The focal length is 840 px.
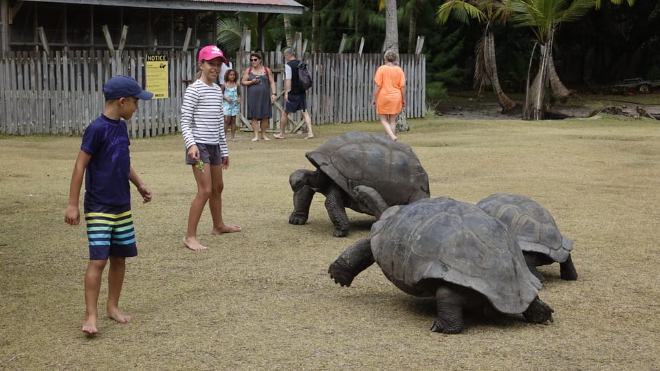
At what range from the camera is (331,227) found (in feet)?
30.1

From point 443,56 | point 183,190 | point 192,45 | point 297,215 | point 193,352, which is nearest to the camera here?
point 193,352

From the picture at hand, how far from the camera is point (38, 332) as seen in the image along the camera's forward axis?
17.6 ft

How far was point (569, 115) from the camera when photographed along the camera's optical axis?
26188mm

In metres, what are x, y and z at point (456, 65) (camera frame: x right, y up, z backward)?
(5.09, 4.82, -33.75)

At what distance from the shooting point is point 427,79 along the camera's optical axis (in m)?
32.3

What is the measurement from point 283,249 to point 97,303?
97.9 inches

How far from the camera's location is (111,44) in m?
20.0

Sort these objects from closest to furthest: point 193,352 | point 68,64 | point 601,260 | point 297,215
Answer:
point 193,352 → point 601,260 → point 297,215 → point 68,64

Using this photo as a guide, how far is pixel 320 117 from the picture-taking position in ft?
72.9

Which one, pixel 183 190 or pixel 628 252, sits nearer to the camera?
pixel 628 252

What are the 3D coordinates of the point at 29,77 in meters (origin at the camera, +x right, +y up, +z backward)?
(-6.80, 2.45, -19.02)

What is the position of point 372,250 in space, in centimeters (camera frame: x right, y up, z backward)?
(30, -46, -591)

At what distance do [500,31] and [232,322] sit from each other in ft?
107

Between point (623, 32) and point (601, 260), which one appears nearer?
point (601, 260)

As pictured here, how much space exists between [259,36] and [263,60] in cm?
588

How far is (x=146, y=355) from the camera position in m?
4.91

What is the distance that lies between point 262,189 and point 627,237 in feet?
16.8

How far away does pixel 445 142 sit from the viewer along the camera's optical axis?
17.8 metres

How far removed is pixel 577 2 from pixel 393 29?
6.72 metres

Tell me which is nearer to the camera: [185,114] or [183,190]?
[185,114]

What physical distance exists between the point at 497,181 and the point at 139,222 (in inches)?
218

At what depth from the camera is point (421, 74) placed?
24.4 meters
